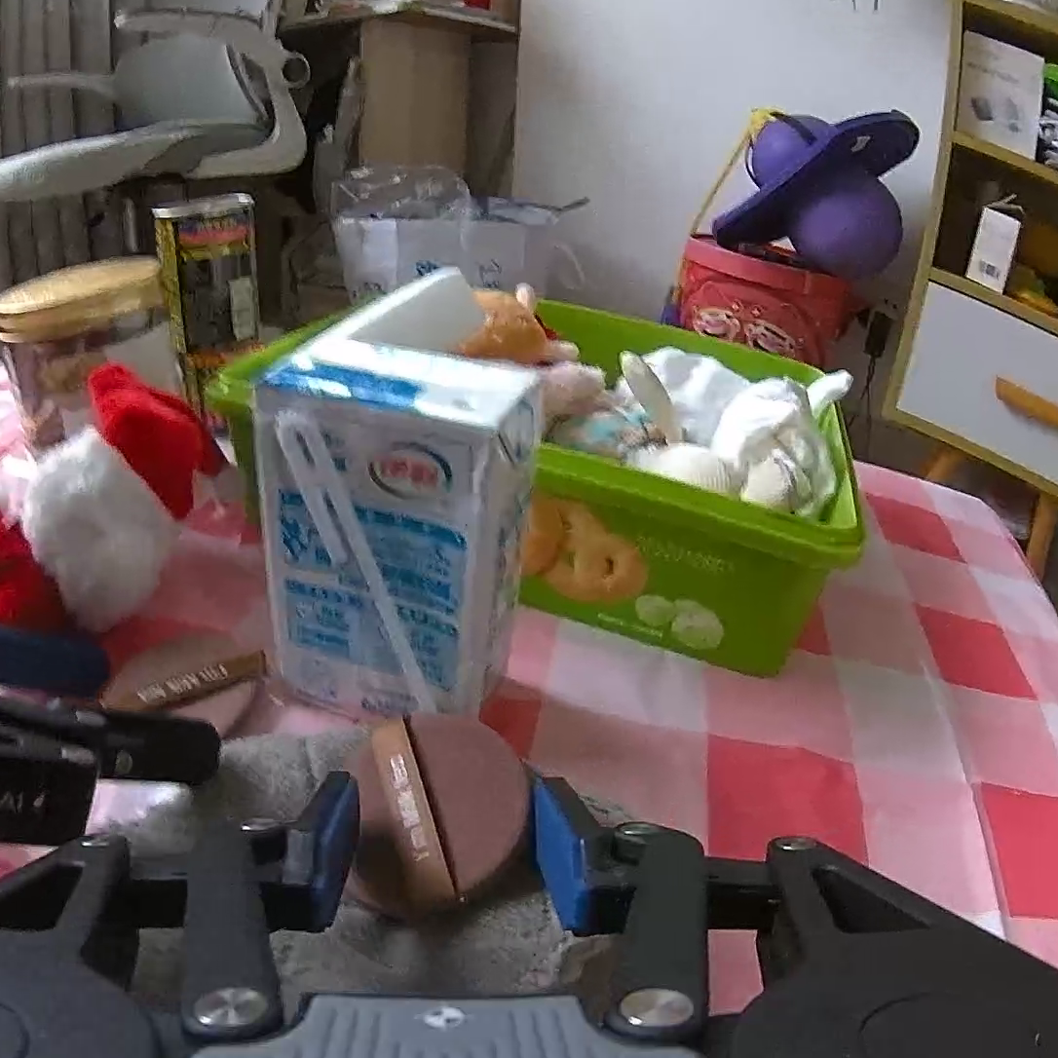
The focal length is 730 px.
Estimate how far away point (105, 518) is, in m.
0.222
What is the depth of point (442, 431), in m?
0.151
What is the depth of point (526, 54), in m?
1.043
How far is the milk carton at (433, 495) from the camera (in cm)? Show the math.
True size: about 6.9 cm
Endpoints: (260, 503), (529, 491)
Size in pixels = sqrt((529 - 260)^2 + (503 - 491)^2) = 269 px
Distance = focal length * true size / size in pixels = 730 * 6.9 / 269 = 18.7 cm
